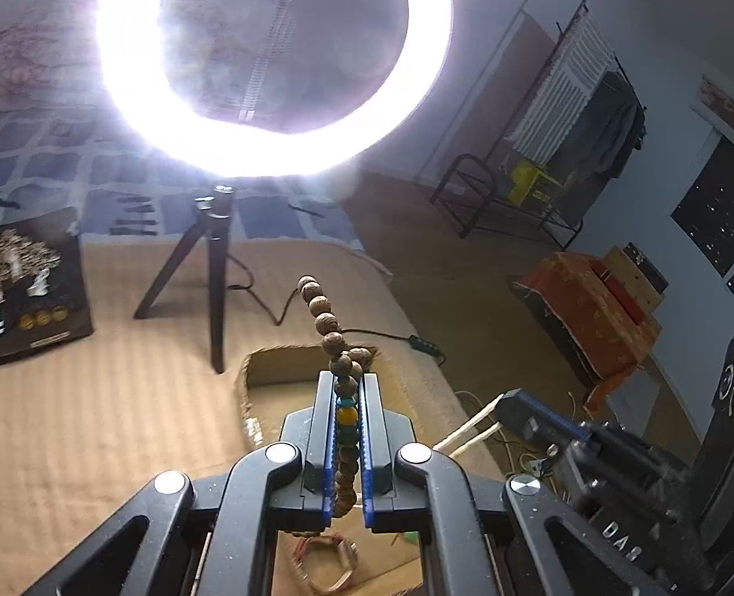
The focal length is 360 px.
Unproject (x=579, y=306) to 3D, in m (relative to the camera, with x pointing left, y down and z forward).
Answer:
(-0.969, 0.043, 1.424)

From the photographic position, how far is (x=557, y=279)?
1502mm

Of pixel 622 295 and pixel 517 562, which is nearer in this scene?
pixel 517 562

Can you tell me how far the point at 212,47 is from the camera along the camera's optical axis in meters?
0.188

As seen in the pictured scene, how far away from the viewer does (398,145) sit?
1928 millimetres

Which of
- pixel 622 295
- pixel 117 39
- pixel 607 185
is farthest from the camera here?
pixel 607 185

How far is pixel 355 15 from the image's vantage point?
0.651 ft

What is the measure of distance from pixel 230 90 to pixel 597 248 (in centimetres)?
311.6

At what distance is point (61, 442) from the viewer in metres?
0.221

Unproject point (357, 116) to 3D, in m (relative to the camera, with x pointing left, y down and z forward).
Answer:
(0.006, -0.145, 0.261)

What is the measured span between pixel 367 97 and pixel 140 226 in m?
0.422

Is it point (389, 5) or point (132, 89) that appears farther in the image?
point (389, 5)

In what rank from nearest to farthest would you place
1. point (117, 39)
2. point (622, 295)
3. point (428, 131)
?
point (117, 39) < point (622, 295) < point (428, 131)

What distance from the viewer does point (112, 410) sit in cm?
27.5

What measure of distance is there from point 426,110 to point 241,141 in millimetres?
1864

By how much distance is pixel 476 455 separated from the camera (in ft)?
1.491

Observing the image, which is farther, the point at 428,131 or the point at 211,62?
the point at 428,131

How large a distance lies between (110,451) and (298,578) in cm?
20.5

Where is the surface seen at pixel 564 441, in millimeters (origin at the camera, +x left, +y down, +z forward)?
(-93, 67, 138)

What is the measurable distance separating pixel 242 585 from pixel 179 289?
44.5 centimetres

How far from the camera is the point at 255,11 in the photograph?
0.590ft

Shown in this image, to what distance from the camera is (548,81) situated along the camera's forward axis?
140.7cm

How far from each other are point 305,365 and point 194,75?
308mm
